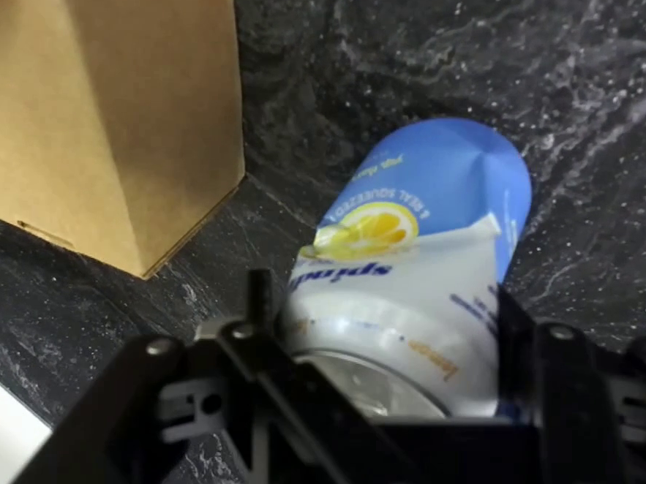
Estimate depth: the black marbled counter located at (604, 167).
Approximately 0.20 meters.
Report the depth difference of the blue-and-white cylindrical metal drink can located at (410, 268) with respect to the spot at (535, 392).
Approximately 0.04 meters.
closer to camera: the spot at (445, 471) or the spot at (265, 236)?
The spot at (445, 471).
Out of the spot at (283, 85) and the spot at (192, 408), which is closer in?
The spot at (192, 408).
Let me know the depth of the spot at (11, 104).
Approximately 0.19 meters.
